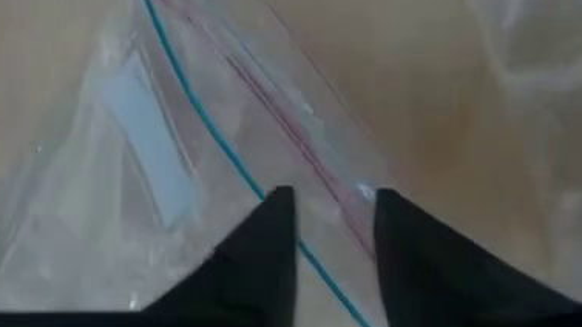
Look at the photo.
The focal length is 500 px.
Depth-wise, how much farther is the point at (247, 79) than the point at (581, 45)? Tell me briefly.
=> Around 0.030 m, I think.
